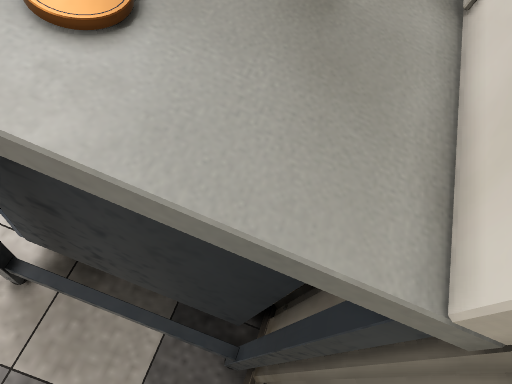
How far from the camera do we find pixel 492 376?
30.5cm

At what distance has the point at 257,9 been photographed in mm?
378

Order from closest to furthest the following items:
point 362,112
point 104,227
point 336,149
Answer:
point 336,149 → point 362,112 → point 104,227

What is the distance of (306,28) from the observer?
385mm

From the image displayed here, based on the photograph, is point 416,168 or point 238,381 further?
point 238,381

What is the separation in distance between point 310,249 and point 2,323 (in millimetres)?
978

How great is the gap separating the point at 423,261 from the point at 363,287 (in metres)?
0.059

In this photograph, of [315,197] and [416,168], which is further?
[416,168]

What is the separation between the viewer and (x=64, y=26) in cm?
30.4

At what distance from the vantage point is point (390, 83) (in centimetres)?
38.0

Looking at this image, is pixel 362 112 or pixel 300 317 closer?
pixel 362 112

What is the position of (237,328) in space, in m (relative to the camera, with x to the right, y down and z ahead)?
(-0.053, 0.388, 1.068)

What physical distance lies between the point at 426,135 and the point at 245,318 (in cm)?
67.4

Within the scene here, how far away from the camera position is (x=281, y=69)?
0.349 m

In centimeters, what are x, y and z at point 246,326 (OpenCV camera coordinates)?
(-2.7, 38.5, 107.6)

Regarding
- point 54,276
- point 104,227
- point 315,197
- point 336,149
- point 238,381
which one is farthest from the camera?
point 238,381

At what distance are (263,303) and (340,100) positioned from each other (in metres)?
0.505

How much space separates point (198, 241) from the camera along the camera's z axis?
22.85 inches

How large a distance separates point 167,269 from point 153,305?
332mm

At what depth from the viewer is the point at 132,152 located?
0.271 meters

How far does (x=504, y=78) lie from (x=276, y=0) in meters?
0.229

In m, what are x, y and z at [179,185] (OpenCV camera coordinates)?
(-0.055, -0.005, 0.269)

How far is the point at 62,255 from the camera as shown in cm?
103.5
